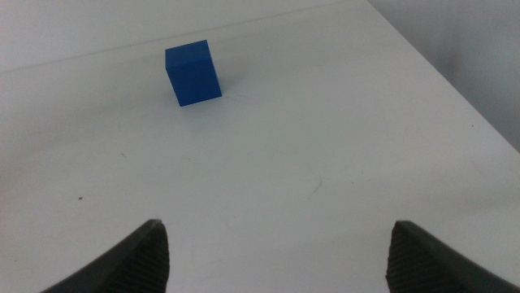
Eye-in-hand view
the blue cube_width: 5 cm
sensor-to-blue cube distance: 41 cm
